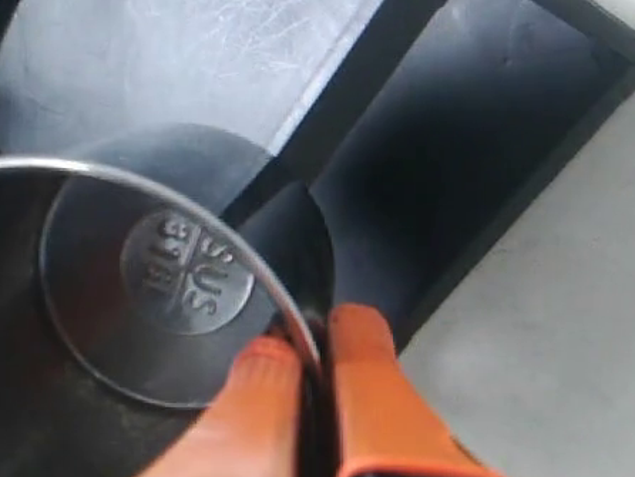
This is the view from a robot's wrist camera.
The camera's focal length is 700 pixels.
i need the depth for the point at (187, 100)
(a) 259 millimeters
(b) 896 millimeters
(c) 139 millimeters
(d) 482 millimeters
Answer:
a
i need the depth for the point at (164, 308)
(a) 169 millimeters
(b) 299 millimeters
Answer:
a
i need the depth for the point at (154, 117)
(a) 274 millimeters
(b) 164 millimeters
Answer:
a
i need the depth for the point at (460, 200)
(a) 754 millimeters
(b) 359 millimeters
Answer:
b
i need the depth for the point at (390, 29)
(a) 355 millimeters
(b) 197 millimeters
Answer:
b
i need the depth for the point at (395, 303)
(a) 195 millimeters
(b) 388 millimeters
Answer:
b
